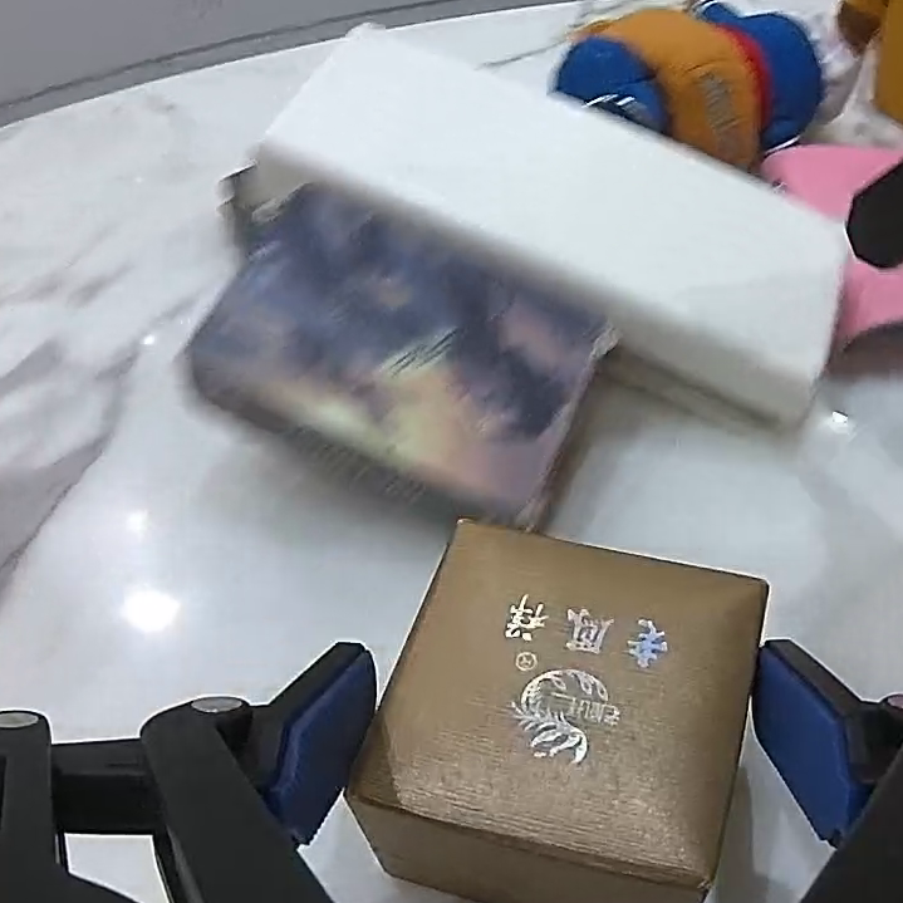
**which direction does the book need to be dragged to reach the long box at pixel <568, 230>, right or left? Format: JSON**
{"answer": "right"}

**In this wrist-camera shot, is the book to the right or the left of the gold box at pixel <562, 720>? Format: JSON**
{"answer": "left"}

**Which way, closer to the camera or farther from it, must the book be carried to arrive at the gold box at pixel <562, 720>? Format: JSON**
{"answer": "closer"}

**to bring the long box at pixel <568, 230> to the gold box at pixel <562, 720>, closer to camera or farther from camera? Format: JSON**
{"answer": "closer"}

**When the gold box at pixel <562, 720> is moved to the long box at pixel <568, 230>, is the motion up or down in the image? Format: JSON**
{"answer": "up"}

